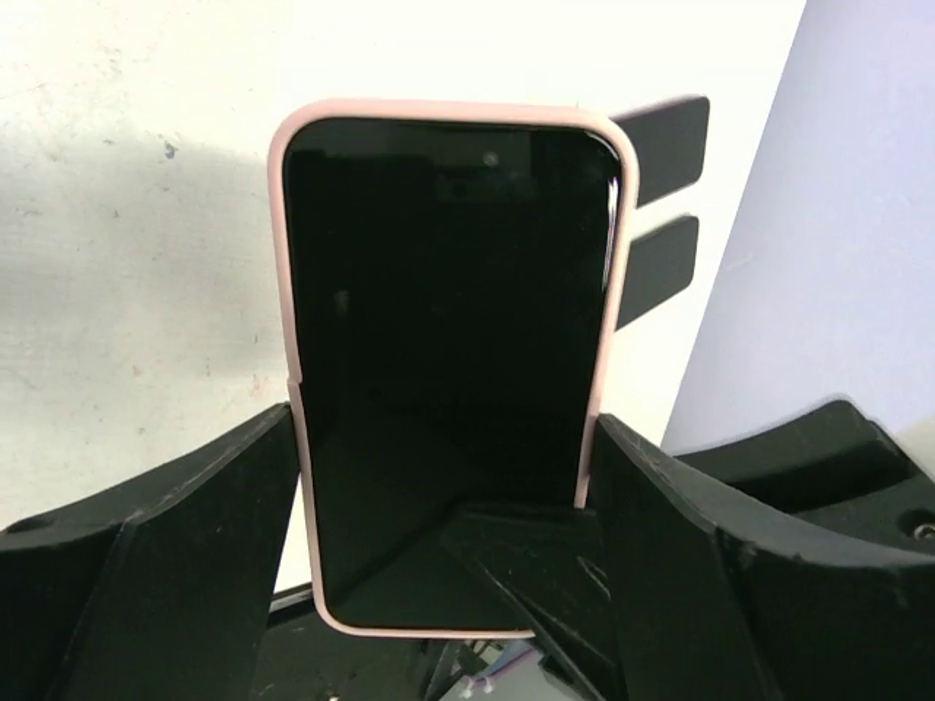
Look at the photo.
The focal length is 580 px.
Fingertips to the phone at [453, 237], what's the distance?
About 5.0 centimetres straight-line.
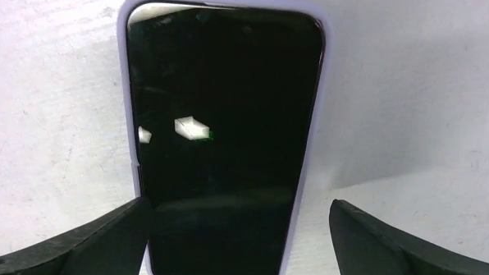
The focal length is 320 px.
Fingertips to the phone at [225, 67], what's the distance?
About 6.2 centimetres straight-line.
